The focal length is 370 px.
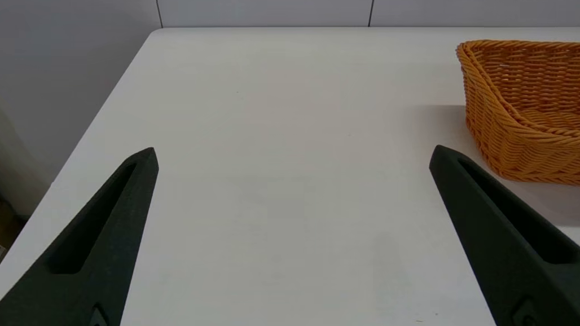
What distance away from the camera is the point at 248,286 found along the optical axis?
0.975ft

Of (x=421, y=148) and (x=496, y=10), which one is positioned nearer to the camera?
(x=421, y=148)

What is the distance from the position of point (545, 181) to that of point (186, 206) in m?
0.38

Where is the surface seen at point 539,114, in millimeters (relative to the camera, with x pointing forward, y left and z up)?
(487, -323, 63)

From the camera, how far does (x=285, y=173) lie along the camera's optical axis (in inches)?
15.79

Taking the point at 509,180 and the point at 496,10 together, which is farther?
the point at 496,10

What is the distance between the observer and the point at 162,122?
46.1 centimetres

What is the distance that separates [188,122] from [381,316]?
0.32 meters

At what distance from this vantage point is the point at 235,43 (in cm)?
63.7

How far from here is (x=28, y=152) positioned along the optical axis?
0.87 meters

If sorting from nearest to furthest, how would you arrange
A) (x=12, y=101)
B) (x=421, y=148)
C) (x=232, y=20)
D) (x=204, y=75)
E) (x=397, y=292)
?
1. (x=397, y=292)
2. (x=421, y=148)
3. (x=204, y=75)
4. (x=232, y=20)
5. (x=12, y=101)

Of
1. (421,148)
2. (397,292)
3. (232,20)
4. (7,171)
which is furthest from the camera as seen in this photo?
(7,171)

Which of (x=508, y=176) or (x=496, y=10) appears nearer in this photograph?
(x=508, y=176)

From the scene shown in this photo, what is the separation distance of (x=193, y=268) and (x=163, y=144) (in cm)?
17.8

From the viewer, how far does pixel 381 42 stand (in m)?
0.66

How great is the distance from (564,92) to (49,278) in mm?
578

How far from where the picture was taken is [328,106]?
50.3cm

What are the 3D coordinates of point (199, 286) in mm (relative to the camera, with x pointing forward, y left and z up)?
(295, 75, -102)

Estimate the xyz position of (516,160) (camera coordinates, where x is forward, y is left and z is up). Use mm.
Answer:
(376, -228, 2)

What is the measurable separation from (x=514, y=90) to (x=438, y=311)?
0.33 metres

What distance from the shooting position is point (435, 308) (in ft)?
0.96

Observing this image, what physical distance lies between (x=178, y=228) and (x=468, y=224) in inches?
11.23

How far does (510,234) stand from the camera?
86 millimetres
